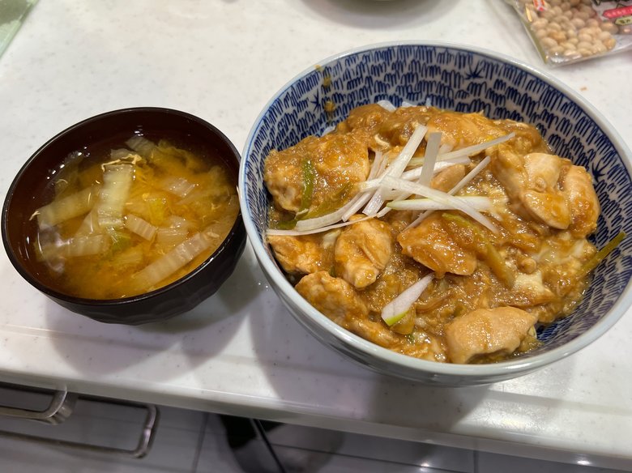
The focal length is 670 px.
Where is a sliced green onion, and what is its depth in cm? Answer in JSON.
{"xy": [467, 150], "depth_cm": 28.7}
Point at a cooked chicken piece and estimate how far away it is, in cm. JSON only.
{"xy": [326, 166], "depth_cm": 29.4}
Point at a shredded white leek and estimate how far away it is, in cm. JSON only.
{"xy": [439, 198], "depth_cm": 27.2}
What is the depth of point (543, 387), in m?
0.298
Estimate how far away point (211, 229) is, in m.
0.309
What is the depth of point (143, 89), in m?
0.424
